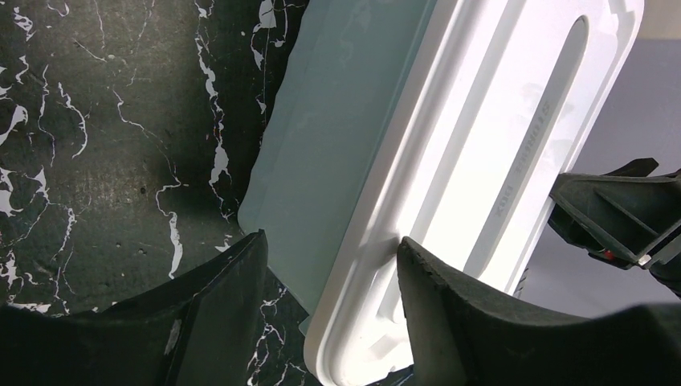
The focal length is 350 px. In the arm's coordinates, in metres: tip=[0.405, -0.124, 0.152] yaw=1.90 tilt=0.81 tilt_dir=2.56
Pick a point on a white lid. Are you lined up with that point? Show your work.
White lid: at (516, 67)
Going straight down, the gripper lands at: (328, 237)
Offset right in the image ~ 0.096 m
Offset up in the image ~ 0.067 m
Image right, in the arm's axes = (cos(yaw), sin(yaw)) = (cos(1.90), sin(1.90)) = (-0.323, 0.946)
Image up, in the arm's axes = (-sin(yaw), cos(yaw)) = (-0.946, -0.323)
Move = offset right * image right + offset up * image up = 0.096 * (-0.323, 0.946) + 0.067 * (-0.946, -0.323) = (-0.094, 0.069) m
New position = tip + move = (0.405, -0.124) + (-0.094, 0.069) = (0.311, -0.055) m
Length of the move = sqrt((-0.094)**2 + 0.069**2) = 0.117 m
Lined up (within 0.02 m)? 0.117 >= 0.02, so no
